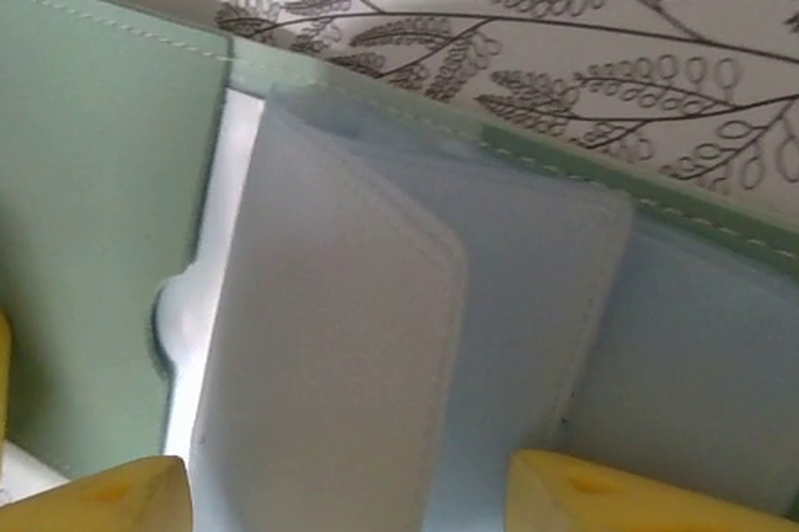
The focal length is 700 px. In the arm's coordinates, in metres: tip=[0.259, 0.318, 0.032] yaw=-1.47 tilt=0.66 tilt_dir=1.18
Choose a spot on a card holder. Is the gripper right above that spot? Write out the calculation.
Card holder: pixel (86, 185)
Going straight down, the gripper lands at: (354, 480)
Offset right in the picture ≈ -0.062 m
Offset up in the picture ≈ 0.037 m
Picture right, in the arm's axes = (cos(yaw), sin(yaw)) = (cos(-1.47), sin(-1.47)) = (0.101, -0.995)
Picture up, in the arm's axes = (-sin(yaw), cos(yaw)) = (0.995, 0.101)
Move = offset right × picture right + offset up × picture up = -0.062 × (0.101, -0.995) + 0.037 × (0.995, 0.101) = (0.031, 0.065) m
Goal = tip + move = (0.259, 0.318) + (0.031, 0.065) = (0.290, 0.383) m
Distance to move = √(0.031² + 0.065²) = 0.072 m
Lined up (within 0.02 m)? 0.072 ≥ 0.02, so no
